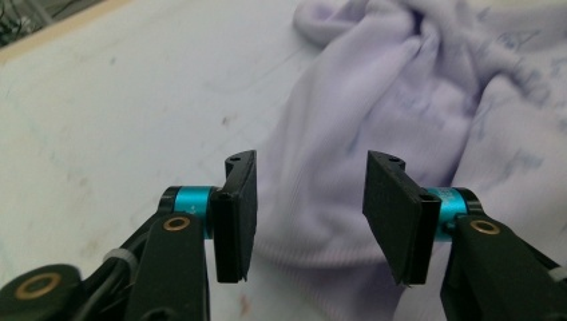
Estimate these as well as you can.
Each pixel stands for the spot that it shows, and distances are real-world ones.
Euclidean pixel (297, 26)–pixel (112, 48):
8 in
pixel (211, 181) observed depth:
8 in
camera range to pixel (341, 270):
6 in
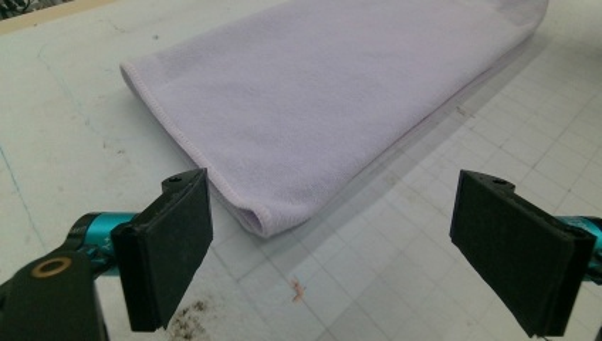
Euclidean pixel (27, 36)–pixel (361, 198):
14 in
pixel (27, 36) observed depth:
11 in
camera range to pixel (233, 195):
7 in
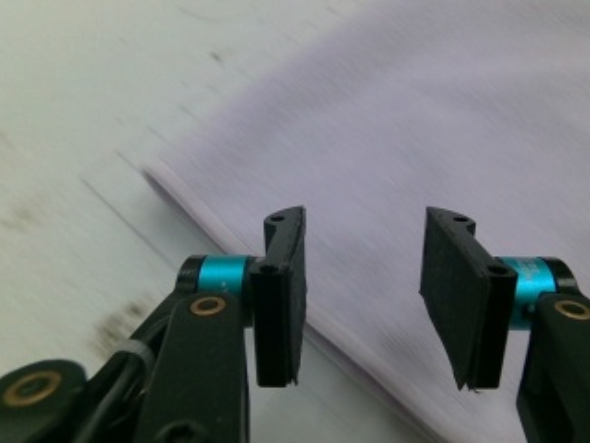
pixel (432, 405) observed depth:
5 in
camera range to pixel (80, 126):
8 in
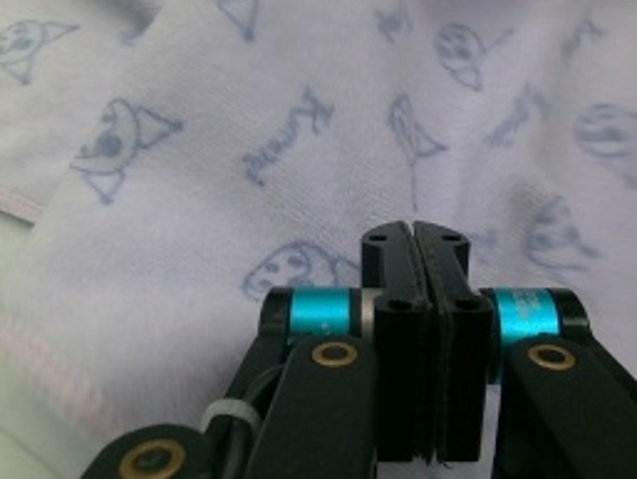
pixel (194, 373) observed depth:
4 in
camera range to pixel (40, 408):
5 in
